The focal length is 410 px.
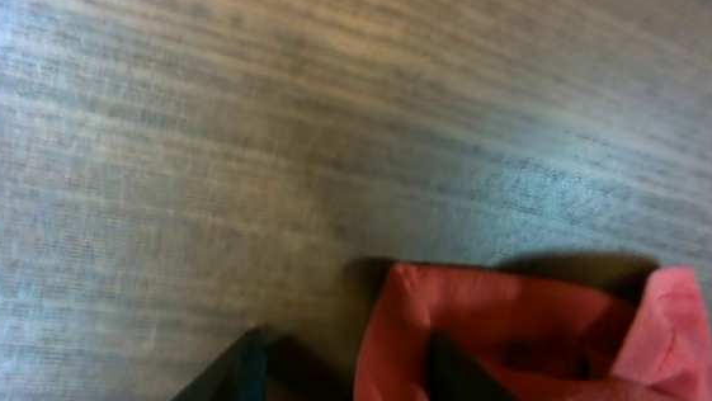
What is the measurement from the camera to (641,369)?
0.121m

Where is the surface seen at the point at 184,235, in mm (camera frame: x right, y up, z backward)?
(-38, -8, -90)

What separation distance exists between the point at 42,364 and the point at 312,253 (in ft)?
0.207

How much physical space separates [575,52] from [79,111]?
116mm

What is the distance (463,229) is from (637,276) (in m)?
0.064

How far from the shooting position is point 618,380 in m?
0.118

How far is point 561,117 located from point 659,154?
0.121ft

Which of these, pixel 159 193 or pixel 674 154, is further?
pixel 674 154

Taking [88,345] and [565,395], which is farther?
[565,395]

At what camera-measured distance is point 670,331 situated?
0.402 feet

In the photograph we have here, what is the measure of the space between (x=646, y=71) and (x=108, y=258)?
14.4 centimetres

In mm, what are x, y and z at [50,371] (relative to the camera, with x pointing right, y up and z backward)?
(-67, -37, -88)

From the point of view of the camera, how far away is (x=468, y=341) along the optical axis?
10.9 cm

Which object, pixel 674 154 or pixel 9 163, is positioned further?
pixel 674 154

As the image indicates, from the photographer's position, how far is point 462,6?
9.6 cm

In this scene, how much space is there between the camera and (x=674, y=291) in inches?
4.90

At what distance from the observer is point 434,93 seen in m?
0.098

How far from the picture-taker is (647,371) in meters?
0.122

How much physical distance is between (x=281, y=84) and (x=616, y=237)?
0.346 feet

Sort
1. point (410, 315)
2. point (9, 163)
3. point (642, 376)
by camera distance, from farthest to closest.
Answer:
point (642, 376)
point (410, 315)
point (9, 163)

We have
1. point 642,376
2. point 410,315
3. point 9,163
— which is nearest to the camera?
point 9,163

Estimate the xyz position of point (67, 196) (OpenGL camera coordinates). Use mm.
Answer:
(-59, 1, -82)

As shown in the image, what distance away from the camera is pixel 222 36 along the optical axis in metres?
0.084
